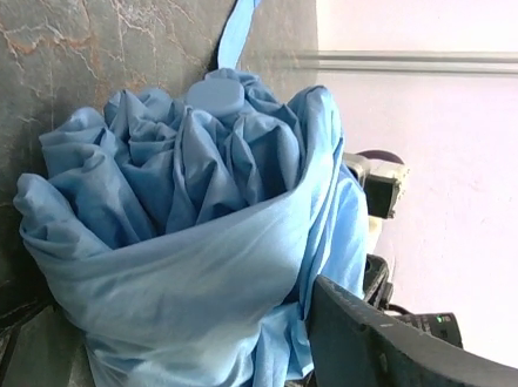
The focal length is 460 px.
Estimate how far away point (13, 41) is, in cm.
11.3
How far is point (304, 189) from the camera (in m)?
0.109
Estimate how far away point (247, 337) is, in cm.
12.5
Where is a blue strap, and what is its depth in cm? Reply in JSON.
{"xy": [234, 35], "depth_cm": 28.8}
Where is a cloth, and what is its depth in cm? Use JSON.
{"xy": [182, 229], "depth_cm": 11.0}
